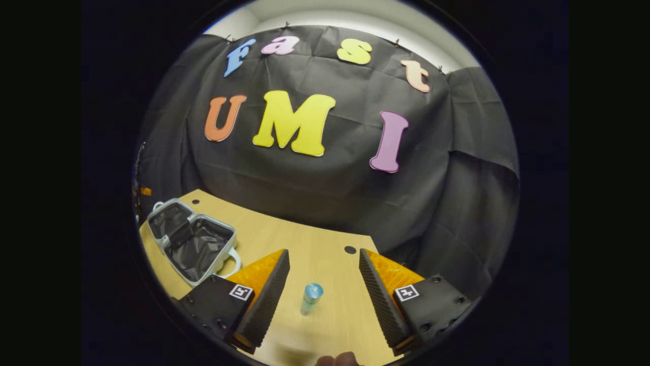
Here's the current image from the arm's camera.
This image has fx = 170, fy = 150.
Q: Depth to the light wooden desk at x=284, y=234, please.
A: about 0.663 meters
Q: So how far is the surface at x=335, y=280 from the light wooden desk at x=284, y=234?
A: about 0.304 meters
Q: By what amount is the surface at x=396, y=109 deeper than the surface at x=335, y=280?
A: about 0.143 meters
